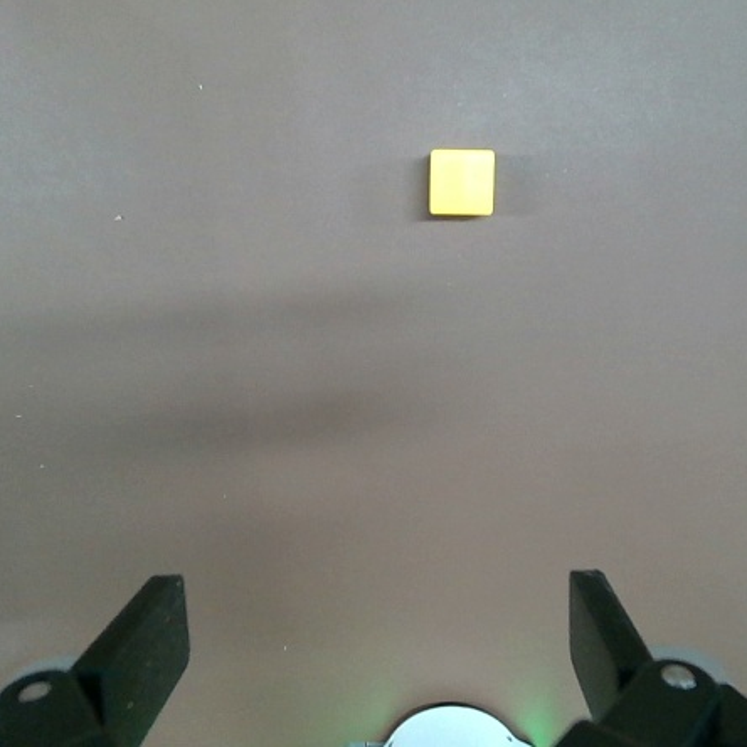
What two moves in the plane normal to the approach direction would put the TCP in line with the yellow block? Move the gripper 0.048 m to the right and 0.154 m up.
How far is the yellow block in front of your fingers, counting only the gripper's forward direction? Around 0.371 m to go.
